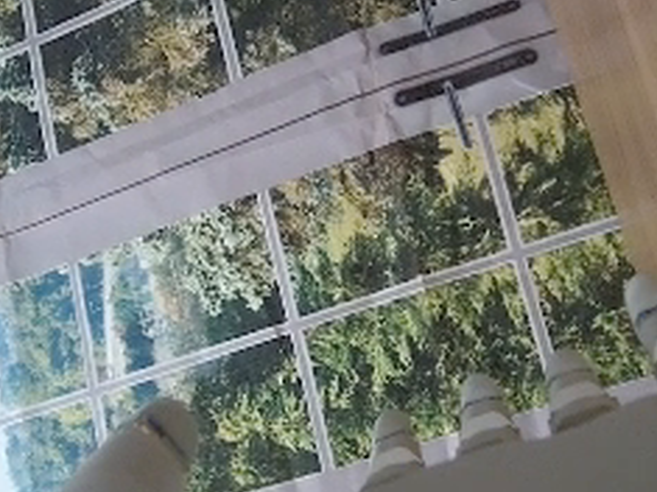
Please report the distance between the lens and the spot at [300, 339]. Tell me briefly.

Around 53.9 cm.

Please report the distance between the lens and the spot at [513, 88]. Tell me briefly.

Around 52.9 cm.

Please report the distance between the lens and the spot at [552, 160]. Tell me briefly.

Around 51.2 cm.

